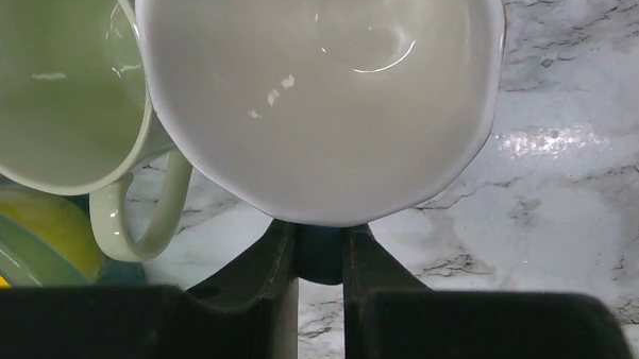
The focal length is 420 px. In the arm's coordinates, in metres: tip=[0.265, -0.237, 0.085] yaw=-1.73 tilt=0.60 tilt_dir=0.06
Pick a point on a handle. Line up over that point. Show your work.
Handle: at (107, 214)
Where the gripper would land: (351, 160)
Error right in the image ≈ -0.084 m
Error up in the image ≈ -0.002 m
Image right, in the arm's axes = (cos(yaw), sin(yaw)) = (cos(-1.73), sin(-1.73)) = (-0.159, -0.987)
Image up, in the arm's axes = (-sin(yaw), cos(yaw)) = (0.987, -0.159)
Move = error right · image right + error up · image up = -0.084 · (-0.159, -0.987) + (-0.002) · (0.987, -0.159) = (0.011, 0.083) m
Goal = tip + move = (0.265, -0.237) + (0.011, 0.083) = (0.276, -0.154) m
Distance to move = √(0.011² + 0.083²) = 0.084 m
Already lined up (within 0.02 m)? 0.084 ≥ 0.02, so no
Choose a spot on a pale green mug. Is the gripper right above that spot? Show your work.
Pale green mug: at (79, 123)
Where the gripper would land: (351, 160)
Error right in the image ≈ -0.116 m
Error up in the image ≈ 0.026 m
Image right, in the arm's axes = (cos(yaw), sin(yaw)) = (cos(-1.73), sin(-1.73)) = (-0.159, -0.987)
Image up, in the arm's axes = (-sin(yaw), cos(yaw)) = (0.987, -0.159)
Move = error right · image right + error up · image up = -0.116 · (-0.159, -0.987) + 0.026 · (0.987, -0.159) = (0.044, 0.110) m
Goal = tip + move = (0.265, -0.237) + (0.044, 0.110) = (0.309, -0.127) m
Distance to move = √(0.044² + 0.110²) = 0.118 m
Lined up (within 0.02 m)? 0.118 ≥ 0.02, so no
